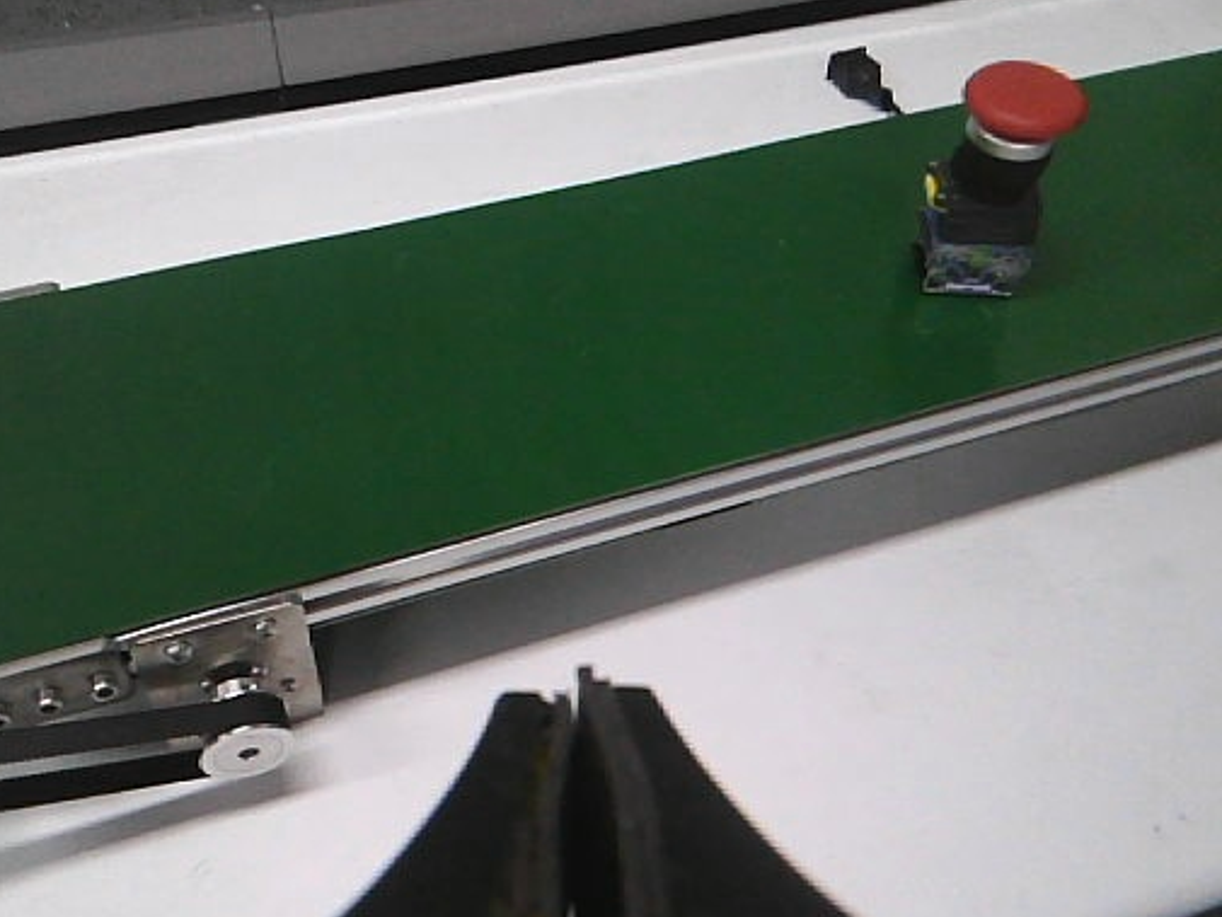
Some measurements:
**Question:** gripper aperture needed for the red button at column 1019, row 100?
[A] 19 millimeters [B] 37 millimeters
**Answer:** [B] 37 millimeters

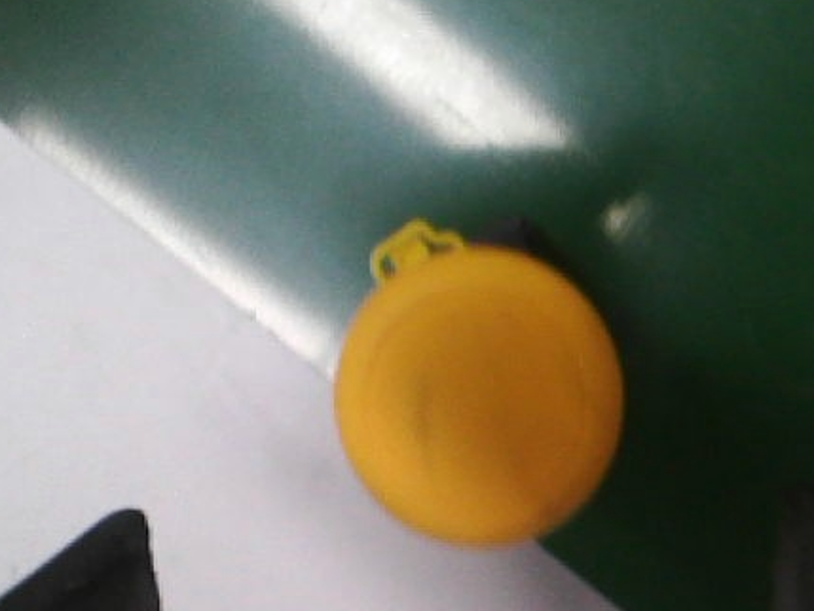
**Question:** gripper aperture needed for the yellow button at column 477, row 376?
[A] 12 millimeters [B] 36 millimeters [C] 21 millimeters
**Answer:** [B] 36 millimeters

